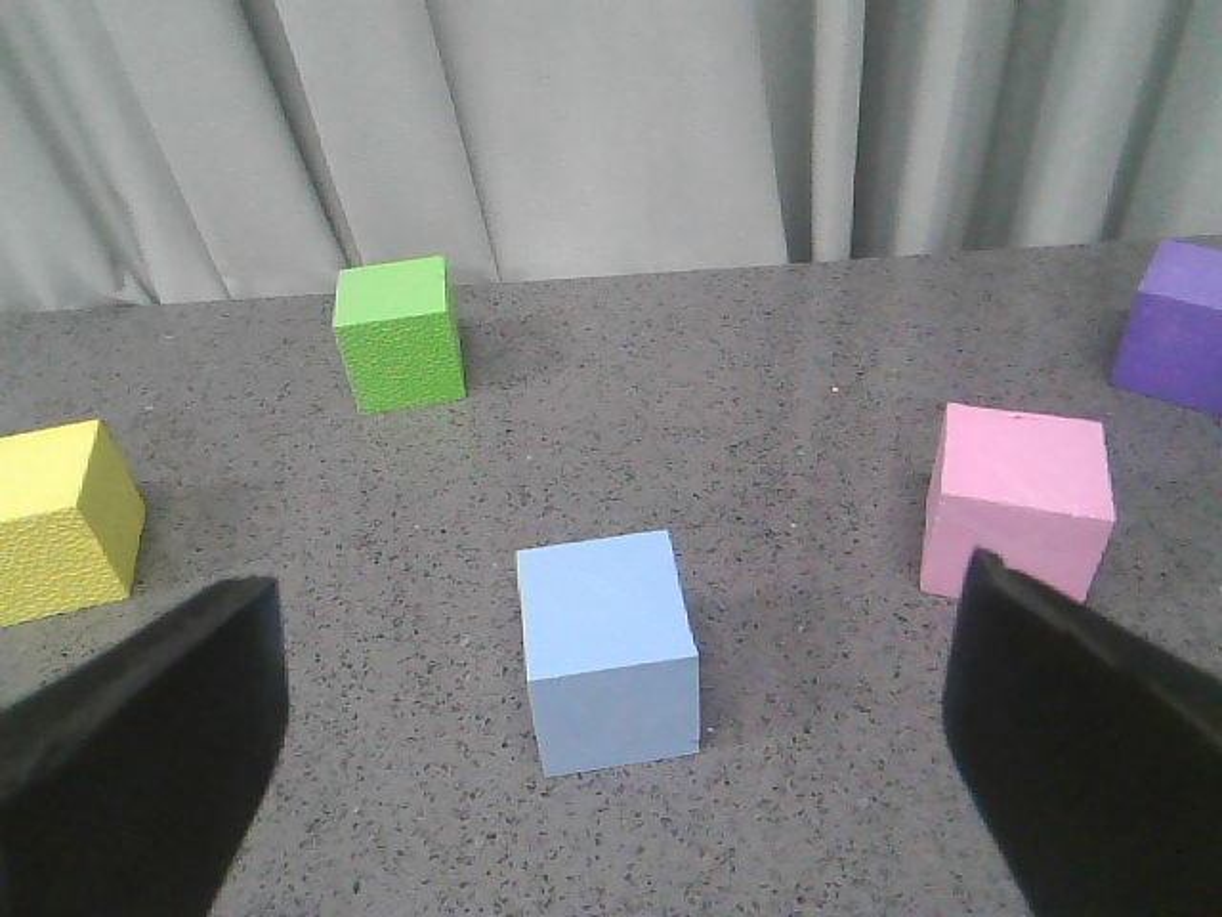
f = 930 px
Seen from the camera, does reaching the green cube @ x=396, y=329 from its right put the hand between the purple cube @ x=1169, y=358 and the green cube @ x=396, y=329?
Yes.
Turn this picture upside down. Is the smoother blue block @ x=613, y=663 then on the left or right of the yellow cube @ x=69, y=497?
Left.
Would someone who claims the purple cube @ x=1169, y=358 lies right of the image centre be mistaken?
No.
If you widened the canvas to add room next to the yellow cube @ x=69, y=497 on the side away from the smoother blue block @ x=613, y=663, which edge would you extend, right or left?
Left.
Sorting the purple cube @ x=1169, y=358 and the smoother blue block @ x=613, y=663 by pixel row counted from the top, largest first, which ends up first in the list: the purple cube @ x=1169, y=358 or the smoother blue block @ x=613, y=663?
The smoother blue block.
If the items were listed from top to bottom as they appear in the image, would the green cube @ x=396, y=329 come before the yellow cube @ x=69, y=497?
Yes.
